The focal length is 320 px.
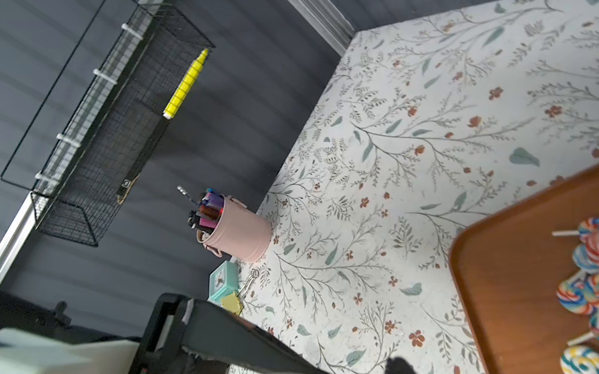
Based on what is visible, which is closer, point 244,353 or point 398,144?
point 244,353

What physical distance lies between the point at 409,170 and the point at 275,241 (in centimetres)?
29.2

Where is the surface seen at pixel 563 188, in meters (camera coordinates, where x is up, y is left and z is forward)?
(-0.002, -0.240, 0.298)

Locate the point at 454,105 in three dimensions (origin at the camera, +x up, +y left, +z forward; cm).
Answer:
(10.3, -21.0, 44.6)

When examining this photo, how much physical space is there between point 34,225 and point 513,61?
79.2 centimetres

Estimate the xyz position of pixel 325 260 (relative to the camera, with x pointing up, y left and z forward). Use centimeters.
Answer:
(-10.7, -4.0, 50.7)

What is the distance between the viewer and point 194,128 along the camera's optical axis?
68.5 cm

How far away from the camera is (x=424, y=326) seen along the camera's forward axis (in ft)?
1.135

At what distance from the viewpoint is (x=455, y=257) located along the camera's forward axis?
0.347 m

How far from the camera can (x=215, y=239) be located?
584mm

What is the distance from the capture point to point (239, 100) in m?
0.715

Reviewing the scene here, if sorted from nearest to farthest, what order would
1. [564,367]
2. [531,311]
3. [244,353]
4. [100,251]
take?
[244,353] → [564,367] → [531,311] → [100,251]

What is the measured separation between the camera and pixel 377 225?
0.457m

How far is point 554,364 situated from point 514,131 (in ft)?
0.729

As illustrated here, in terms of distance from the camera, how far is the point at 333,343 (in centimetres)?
42.6

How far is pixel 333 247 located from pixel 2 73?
0.590m

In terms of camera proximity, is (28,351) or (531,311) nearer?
(28,351)

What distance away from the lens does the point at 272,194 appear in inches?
28.29

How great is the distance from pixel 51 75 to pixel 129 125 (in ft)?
0.446

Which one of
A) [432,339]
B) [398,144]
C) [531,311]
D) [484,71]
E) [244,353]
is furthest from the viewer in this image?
[398,144]

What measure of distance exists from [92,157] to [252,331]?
0.592 m

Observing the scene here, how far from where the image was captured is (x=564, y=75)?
0.351m

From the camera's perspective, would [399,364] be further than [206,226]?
No
